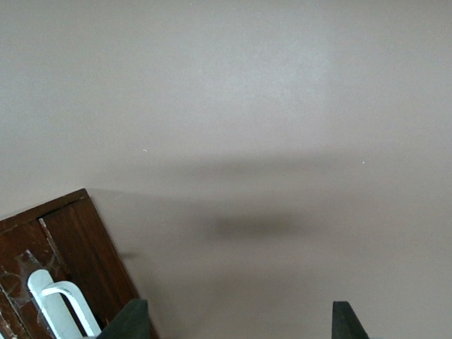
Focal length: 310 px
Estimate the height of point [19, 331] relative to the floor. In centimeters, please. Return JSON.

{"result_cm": 20.6}

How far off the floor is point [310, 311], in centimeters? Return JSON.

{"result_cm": 0.0}

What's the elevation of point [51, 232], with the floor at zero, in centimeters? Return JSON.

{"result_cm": 11.0}

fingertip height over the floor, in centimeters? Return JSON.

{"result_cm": 32.8}

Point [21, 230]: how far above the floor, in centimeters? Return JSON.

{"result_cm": 14.5}

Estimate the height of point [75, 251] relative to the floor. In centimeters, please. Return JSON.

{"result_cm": 8.8}

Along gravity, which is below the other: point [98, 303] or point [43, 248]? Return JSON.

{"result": "point [98, 303]"}

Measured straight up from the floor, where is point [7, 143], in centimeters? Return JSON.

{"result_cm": 0.0}

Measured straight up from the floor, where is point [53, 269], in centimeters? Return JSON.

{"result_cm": 13.3}

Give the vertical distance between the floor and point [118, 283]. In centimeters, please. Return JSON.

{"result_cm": 3.8}

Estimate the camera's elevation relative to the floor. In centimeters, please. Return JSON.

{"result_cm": 47.4}

